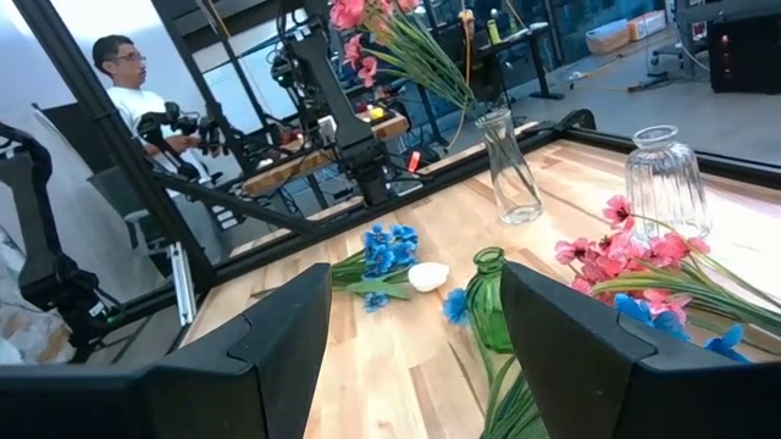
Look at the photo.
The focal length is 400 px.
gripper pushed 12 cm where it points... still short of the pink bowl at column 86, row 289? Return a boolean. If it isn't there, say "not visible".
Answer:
not visible
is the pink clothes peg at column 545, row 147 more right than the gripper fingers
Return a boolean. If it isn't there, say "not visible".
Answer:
not visible
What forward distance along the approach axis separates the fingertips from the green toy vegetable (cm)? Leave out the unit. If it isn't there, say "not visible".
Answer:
not visible
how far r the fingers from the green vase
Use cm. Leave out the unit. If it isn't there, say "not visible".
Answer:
22.7
